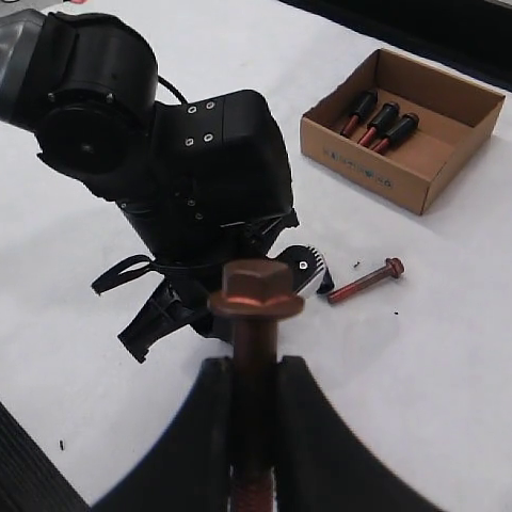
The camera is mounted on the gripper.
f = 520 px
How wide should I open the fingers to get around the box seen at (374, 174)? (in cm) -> 15.5 centimetres
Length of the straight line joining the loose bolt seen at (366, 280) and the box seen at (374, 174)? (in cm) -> 11.0 centimetres
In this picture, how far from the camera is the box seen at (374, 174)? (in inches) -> 20.0 inches
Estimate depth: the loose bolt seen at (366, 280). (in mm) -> 463 millimetres
